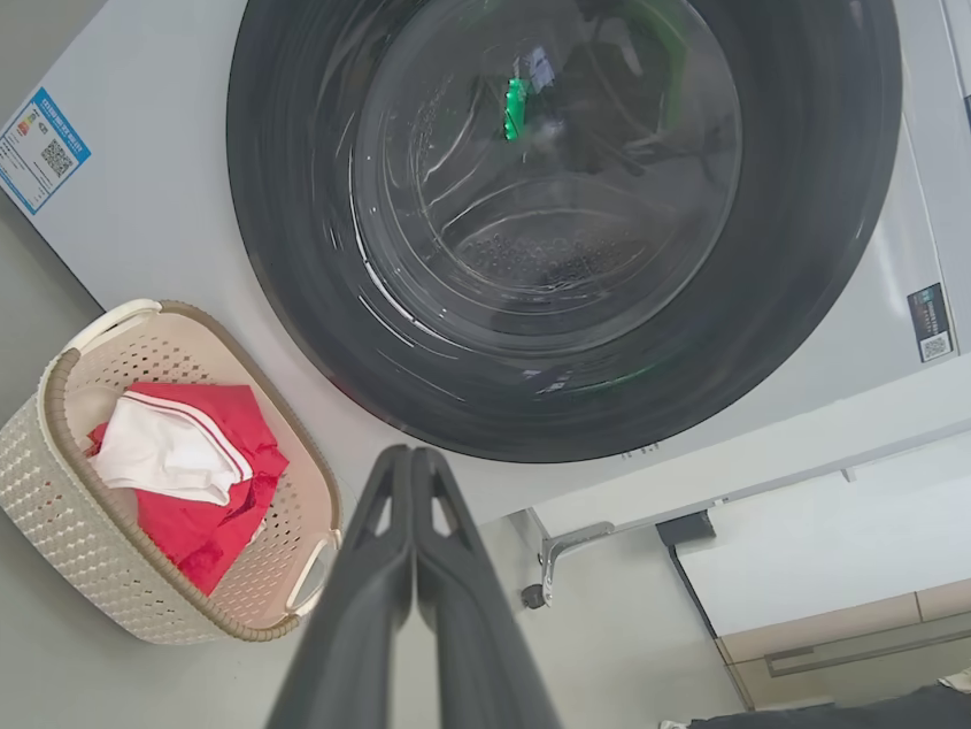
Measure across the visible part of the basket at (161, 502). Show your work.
Physical span ~ 24.3 cm
Edges: (72, 583), (279, 397)
Span in the image = sqrt((279 - 72)**2 + (583 - 397)**2) = 278 px
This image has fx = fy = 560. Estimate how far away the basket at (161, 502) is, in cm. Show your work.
Depth = focal length * physical span / span in the image = 560 * 24.3 / 278 = 48.9 cm
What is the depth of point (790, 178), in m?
0.377
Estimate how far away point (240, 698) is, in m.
0.645
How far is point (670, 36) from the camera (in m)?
0.386
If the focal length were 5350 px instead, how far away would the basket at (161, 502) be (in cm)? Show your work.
Depth = focal length * physical span / span in the image = 5350 * 24.3 / 278 = 467.6 cm
